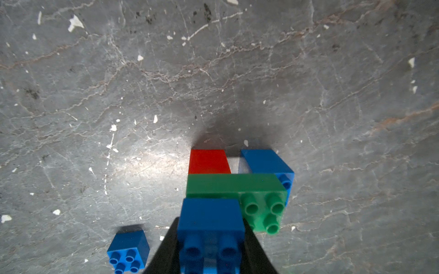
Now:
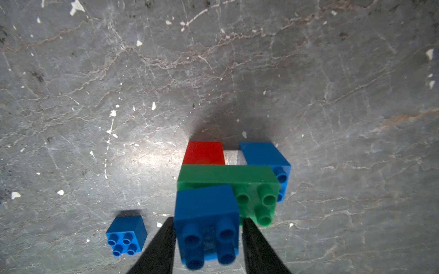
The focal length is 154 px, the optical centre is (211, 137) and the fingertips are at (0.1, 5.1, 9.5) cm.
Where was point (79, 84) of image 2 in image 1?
[77, 99]
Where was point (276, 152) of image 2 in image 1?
[277, 158]
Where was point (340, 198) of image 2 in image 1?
[338, 199]
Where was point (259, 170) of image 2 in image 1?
[265, 179]
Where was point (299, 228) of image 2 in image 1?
[300, 230]
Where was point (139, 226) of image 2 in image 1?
[141, 241]
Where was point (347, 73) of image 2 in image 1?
[340, 81]
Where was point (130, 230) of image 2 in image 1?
[132, 247]
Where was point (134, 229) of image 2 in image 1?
[137, 245]
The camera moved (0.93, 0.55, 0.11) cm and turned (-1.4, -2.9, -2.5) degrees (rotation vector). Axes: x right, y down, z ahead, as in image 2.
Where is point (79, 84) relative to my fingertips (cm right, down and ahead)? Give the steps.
Same point in image 1: (77, 99)
Lens distortion: small
With the camera's turn undone = (77, 99) rotated by (1.4, 2.9, 2.5) degrees = (91, 91)
Parallax in x = 91 - 79 = 12 px
Pixels from centre = 91 - 211 = -120 px
Depth = (focal length × move right - pixels from centre × move ahead) / parallax = (154 × 0.93 - (-120) × 0.11) / 12 = (143.22 - (-13.2)) / 12 = 156.42 / 12 = 13.0 cm
Right of the camera ≈ -11.2 cm
Down from the camera ≈ -4.2 cm
Offset = (right, down, depth) - fingertips = (-11.2, -4.2, 13.0) - (0.1, 5.1, 9.5) = (-11.3, -9.3, 3.5) cm
Is that point where the fingertips would close? no
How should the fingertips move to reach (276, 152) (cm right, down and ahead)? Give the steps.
Same point in image 1: (277, 158)
Lens distortion: small
With the camera's turn undone = (277, 158) rotated by (1.4, 2.9, 2.5) degrees = (285, 158)
Parallax in x = 285 - 276 = 9 px, too small to triangulate
Estimated depth ≈ 13.3 cm
Right of the camera = (x - centre x) × depth / focal length = (276 - 211) × 13.3 / 154 = 5.6 cm
Down from the camera = (y - centre y) × depth / focal length = (152 - 137) × 13.3 / 154 = 1.3 cm
Offset = (right, down, depth) - fingertips = (5.6, 1.3, 13.3) - (0.1, 5.1, 9.5) = (5.5, -3.8, 3.8) cm
Is that point where the fingertips would close? no
